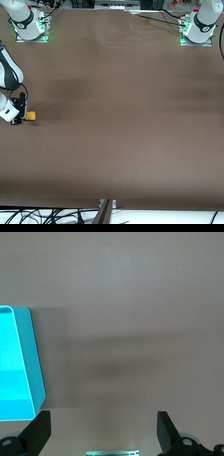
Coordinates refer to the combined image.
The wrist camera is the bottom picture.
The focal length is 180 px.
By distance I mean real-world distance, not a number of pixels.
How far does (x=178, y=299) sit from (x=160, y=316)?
6.9 cm

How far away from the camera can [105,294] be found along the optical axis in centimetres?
51.2

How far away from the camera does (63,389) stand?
1.967 ft

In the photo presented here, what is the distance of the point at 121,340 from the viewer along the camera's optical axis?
54.5cm

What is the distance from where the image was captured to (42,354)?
56.9 cm

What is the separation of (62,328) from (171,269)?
35.2 cm

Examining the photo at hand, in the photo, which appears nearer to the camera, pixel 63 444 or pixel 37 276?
pixel 37 276

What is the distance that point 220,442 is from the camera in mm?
631

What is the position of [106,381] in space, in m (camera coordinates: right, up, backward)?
(-0.017, -0.123, -0.585)

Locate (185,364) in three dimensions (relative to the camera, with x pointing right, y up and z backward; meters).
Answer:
(0.228, -0.063, -0.557)

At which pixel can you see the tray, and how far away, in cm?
(35, 372), 53.6 cm

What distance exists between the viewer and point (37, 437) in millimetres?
126

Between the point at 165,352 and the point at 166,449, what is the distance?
0.45 m

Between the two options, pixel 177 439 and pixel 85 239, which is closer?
pixel 177 439

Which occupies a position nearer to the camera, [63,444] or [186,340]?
[186,340]

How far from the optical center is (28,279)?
51.1 centimetres

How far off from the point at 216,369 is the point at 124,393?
303mm

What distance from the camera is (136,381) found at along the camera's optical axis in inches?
22.86
